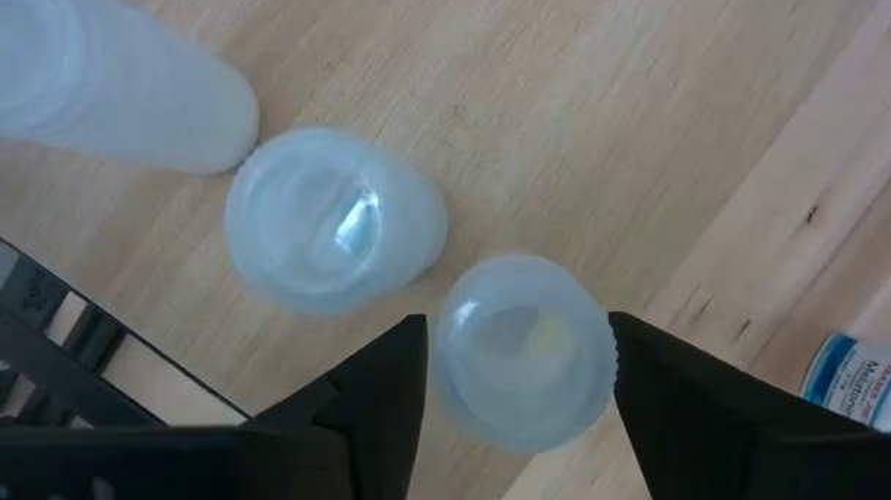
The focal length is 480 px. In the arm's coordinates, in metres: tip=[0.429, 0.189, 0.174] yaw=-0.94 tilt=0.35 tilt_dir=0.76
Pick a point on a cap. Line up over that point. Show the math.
Cap: pixel (600, 353)
Spot straight below the gripper: (512, 318)
Error right in the picture ≈ 0.017 m
Error up in the picture ≈ -0.002 m
Picture right, in the arm's axes = (cos(yaw), sin(yaw)) = (cos(-0.94), sin(-0.94)) = (0.590, -0.808)
Picture up, in the arm's axes = (-sin(yaw), cos(yaw)) = (0.808, 0.590)
Move = error right × picture right + error up × picture up = 0.017 × (0.590, -0.808) + (-0.002) × (0.808, 0.590) = (0.008, -0.015) m
Target = tip + move = (0.429, 0.189) + (0.008, -0.015) = (0.437, 0.174) m
Length of the move = √(0.008² + (-0.015)²) = 0.017 m
Already lined up (within 0.02 m)? 0.017 < 0.02, so yes
